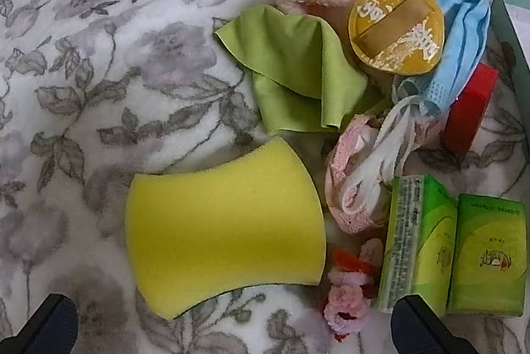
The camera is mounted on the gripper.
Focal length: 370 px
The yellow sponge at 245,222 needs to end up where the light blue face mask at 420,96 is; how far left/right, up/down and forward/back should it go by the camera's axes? Right 0.082 m, up 0.059 m, back 0.020 m.
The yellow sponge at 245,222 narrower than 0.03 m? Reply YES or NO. NO.
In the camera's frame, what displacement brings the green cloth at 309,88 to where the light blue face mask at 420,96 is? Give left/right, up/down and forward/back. Right 0.042 m, down 0.017 m, back 0.058 m.
